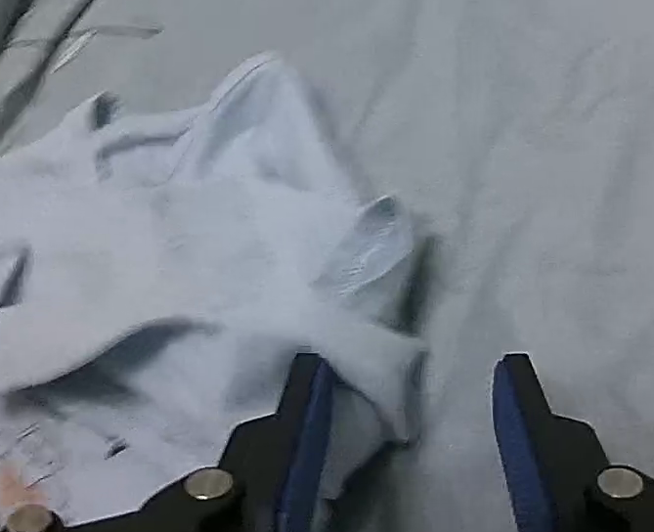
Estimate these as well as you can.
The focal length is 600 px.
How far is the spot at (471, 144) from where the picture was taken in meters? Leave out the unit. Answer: 0.181
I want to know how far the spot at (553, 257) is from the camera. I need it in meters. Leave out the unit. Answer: 0.149
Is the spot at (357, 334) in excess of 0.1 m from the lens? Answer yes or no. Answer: Yes
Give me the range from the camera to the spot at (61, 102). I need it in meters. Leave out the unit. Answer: 0.392
